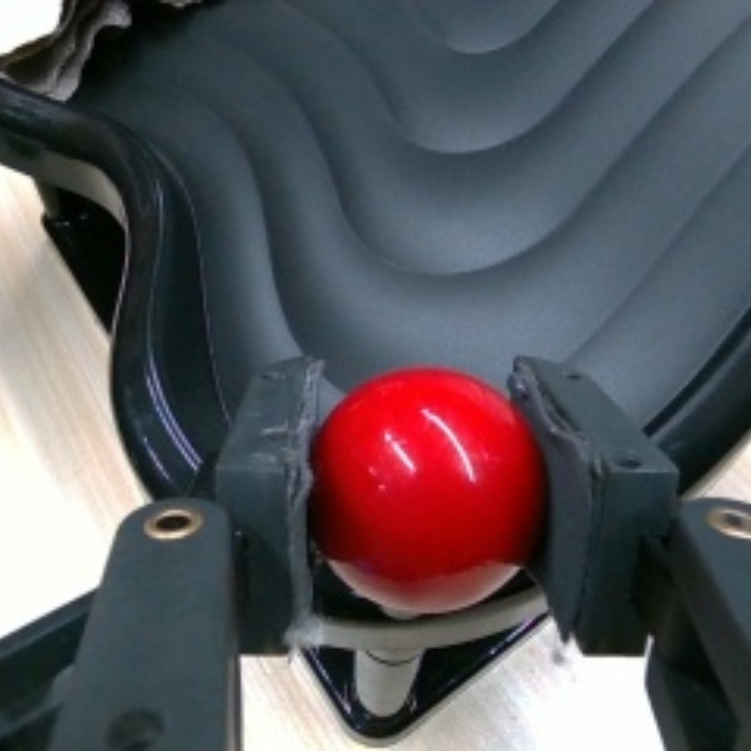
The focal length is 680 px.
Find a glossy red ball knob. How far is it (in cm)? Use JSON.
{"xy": [424, 483], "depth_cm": 8.3}
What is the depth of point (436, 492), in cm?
8.3
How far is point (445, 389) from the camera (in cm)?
9.1
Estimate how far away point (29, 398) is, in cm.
26.3
